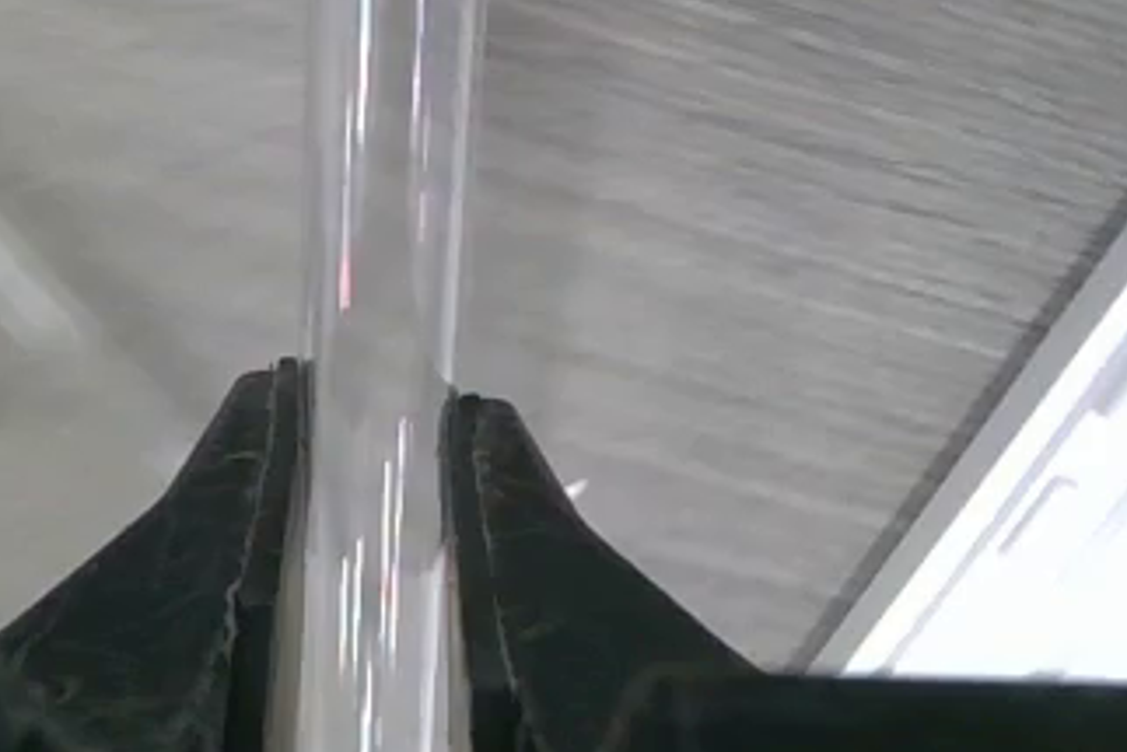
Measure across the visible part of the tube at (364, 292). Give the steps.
True size ≈ 2.1 cm
Edges: (306, 291), (456, 295)
Size in pixels = √((456 − 306)² + (295 − 291)²) = 150 px
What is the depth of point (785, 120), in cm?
20.7
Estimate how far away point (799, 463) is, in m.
0.227
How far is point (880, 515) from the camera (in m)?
0.229
